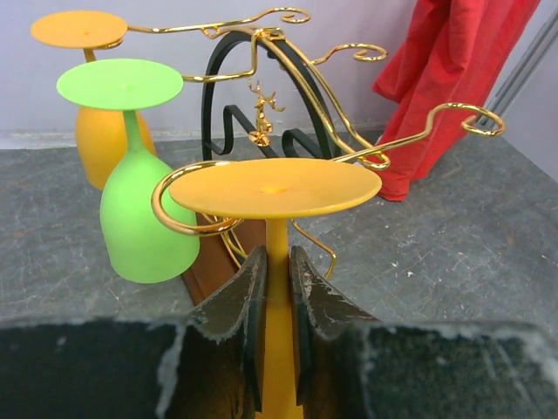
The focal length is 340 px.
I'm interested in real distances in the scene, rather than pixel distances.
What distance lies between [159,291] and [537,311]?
524 mm

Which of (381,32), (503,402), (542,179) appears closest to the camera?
(503,402)

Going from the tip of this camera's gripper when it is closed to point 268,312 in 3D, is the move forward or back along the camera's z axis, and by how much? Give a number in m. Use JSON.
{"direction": "back", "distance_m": 0.027}

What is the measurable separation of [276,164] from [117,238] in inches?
7.46

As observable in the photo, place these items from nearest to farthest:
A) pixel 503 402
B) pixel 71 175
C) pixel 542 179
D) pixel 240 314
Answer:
pixel 503 402, pixel 240 314, pixel 71 175, pixel 542 179

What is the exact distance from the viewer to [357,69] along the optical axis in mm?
634

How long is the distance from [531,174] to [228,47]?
74.8 cm

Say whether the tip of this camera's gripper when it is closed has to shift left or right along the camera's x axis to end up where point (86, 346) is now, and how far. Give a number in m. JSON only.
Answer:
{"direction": "left", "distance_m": 0.016}

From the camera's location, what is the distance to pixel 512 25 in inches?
19.39

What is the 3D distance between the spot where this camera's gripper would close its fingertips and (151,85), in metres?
0.15

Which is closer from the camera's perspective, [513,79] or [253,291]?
[253,291]

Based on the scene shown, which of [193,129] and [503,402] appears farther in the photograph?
[193,129]

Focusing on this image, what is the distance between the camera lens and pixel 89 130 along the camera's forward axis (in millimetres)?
338

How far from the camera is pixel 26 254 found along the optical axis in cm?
41.1

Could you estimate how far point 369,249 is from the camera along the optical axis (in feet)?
1.68

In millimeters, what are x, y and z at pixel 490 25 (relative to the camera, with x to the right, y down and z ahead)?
(282, -251, 460)

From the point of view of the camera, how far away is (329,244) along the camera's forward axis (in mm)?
505

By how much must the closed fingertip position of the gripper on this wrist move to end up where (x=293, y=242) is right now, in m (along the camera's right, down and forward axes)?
(0.015, 0.029, 0.346)

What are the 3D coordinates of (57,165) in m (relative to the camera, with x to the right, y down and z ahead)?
(-0.350, -0.067, 0.519)

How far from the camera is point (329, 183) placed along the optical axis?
121 millimetres

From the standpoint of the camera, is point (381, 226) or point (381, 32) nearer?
point (381, 226)

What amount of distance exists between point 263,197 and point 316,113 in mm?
133

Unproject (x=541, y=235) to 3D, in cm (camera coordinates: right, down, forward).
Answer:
(46.6, 4.8, 60.9)

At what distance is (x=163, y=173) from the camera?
0.27 m

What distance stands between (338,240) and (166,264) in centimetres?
28.7

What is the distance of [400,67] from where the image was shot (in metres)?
0.50

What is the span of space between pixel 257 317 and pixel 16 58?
574 millimetres
